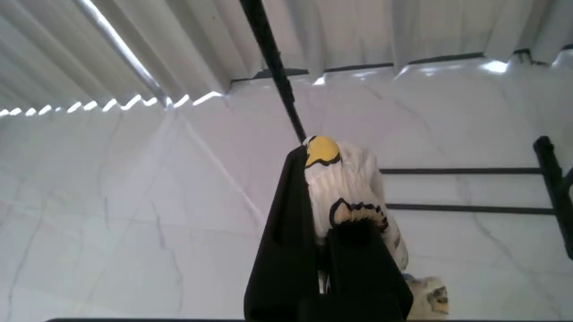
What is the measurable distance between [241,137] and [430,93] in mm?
870

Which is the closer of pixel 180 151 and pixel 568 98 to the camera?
pixel 568 98

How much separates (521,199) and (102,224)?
1.653 meters

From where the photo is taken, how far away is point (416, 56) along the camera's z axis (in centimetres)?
132.1

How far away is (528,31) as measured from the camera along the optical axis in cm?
111.3

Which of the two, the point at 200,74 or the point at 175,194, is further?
the point at 200,74

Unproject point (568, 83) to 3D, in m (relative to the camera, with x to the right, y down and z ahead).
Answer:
(1.056, -0.296, 1.065)

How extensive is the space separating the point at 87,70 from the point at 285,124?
50.08 inches

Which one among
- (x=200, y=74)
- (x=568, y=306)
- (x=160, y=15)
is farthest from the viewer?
(x=200, y=74)

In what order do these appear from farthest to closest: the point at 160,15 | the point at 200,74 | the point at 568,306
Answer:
the point at 200,74 → the point at 160,15 → the point at 568,306

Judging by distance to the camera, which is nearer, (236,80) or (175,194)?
(175,194)

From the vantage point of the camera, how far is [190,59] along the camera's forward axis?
1.529 meters

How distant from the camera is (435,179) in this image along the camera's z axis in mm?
1002

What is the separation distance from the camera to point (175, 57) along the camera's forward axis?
1.544 meters

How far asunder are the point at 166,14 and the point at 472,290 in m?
1.597

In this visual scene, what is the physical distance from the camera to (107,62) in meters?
1.668

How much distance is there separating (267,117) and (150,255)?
31.67 inches

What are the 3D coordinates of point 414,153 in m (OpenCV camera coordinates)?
(0.493, -0.036, 1.090)

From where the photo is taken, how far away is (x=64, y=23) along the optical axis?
4.908 feet

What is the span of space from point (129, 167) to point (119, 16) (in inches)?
29.83

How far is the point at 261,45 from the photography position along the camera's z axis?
0.632 meters

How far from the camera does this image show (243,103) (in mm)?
1559

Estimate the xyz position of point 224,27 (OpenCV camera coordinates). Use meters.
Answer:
(-0.301, -0.680, 1.440)
